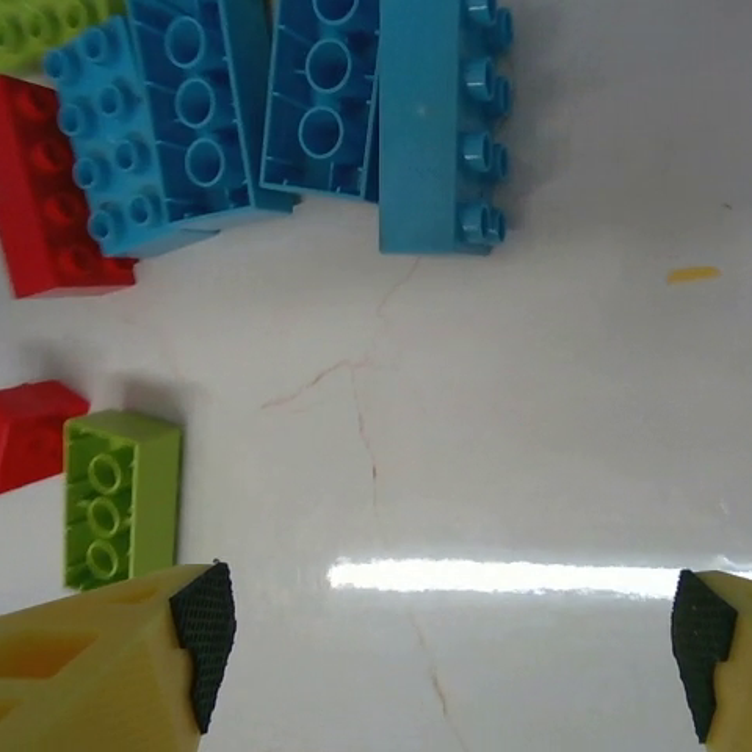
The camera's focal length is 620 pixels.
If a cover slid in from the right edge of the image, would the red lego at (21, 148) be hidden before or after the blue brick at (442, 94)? after
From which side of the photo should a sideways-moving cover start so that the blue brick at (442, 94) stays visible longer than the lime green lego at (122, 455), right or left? left
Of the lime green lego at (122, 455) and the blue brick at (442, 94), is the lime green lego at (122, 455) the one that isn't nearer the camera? yes
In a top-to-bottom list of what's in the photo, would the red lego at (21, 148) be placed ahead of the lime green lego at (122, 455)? yes
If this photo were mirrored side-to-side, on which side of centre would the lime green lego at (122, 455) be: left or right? right
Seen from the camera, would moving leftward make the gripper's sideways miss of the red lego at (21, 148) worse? no
